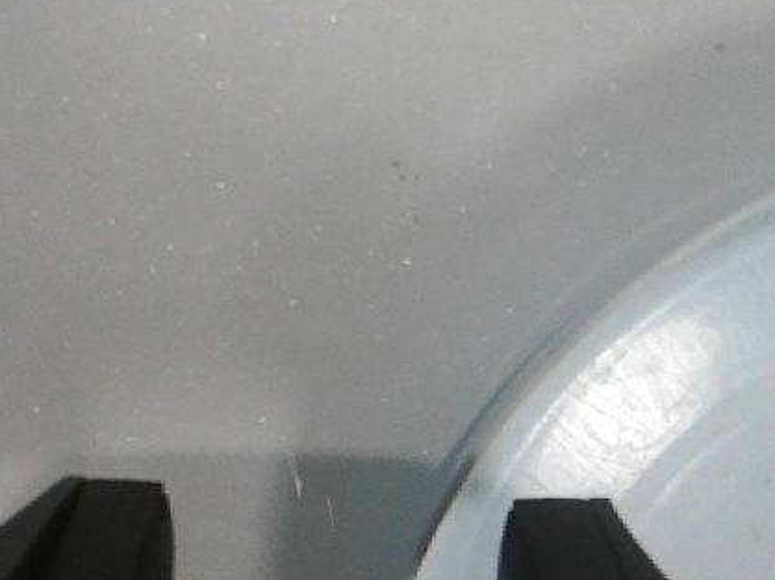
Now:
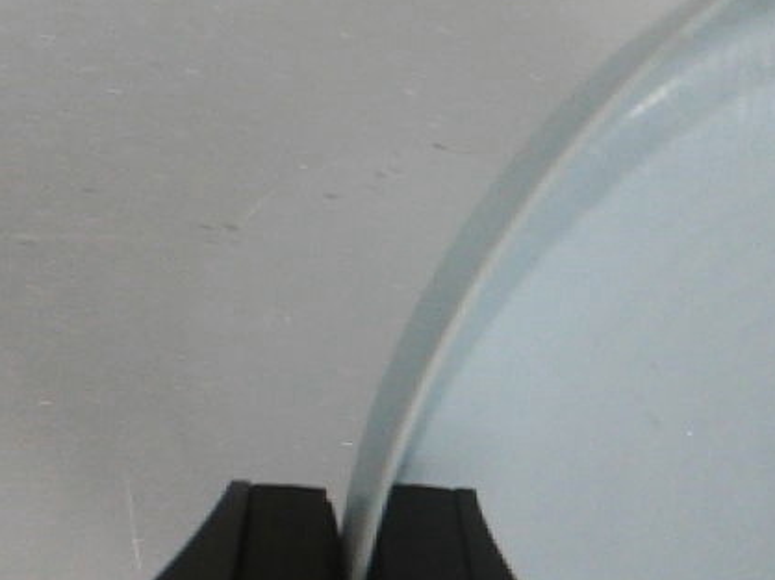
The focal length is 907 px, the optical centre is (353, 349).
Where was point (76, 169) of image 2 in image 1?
out of view
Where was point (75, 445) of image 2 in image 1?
out of view
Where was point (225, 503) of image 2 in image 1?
on the gripper
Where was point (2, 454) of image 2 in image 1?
out of view
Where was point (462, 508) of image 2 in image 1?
on the gripper
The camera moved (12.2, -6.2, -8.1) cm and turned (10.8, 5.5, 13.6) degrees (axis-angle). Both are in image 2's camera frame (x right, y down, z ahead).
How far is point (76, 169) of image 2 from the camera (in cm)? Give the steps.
In image 1: out of view, so can't triangulate
Depth by eye ~ 22.5 cm
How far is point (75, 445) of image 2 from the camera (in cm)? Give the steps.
In image 1: out of view, so can't triangulate
Depth by eye ~ 23.0 cm
